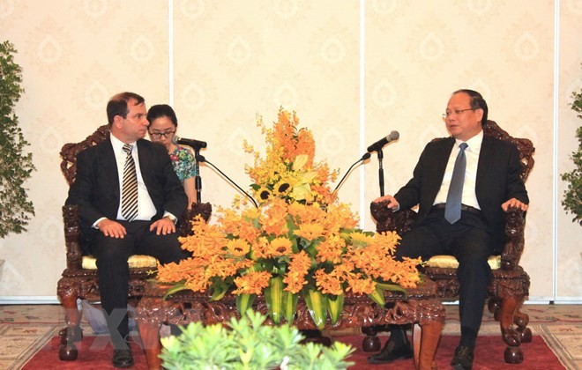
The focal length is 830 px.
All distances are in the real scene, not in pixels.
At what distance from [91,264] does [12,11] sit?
221cm

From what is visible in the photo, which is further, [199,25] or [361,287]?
[199,25]

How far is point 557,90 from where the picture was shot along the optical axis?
581 cm

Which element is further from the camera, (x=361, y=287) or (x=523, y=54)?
(x=523, y=54)

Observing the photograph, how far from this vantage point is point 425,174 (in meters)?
5.12

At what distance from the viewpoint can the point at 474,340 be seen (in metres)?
4.24

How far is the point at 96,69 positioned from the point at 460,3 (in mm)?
2583

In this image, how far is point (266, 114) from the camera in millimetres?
5852

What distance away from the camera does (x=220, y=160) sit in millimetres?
5871

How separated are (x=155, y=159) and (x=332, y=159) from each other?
137cm

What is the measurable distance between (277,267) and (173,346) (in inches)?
81.6

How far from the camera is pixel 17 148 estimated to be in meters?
5.80

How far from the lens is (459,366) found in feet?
13.6

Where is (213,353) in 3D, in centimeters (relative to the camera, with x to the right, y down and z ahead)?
(-14, 31, 154)

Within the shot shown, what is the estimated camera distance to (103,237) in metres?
4.67

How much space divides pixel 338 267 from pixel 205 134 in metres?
2.57

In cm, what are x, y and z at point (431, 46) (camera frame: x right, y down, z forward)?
(98, -97, 582)

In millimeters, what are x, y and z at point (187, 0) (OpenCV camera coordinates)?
(-723, -1289, 5820)

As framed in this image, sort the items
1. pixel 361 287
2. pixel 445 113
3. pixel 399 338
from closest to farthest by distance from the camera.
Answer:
pixel 361 287 → pixel 399 338 → pixel 445 113

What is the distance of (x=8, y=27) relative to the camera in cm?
585

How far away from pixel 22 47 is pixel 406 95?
2712 millimetres

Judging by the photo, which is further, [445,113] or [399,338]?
[445,113]

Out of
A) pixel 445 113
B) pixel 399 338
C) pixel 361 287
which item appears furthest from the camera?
pixel 445 113
